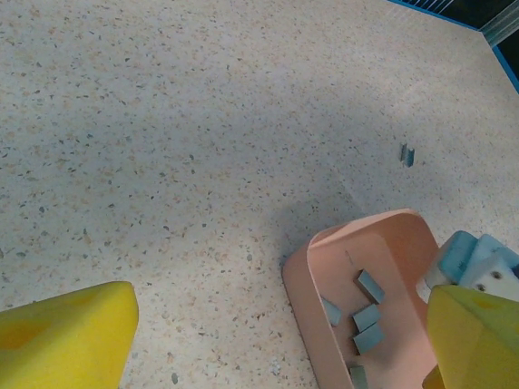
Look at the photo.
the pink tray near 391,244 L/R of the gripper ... right
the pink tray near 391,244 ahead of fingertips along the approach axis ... 18.5 centimetres
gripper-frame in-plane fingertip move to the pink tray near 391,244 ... 9.8 centimetres right / 12.5 centimetres down
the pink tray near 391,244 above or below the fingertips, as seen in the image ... above
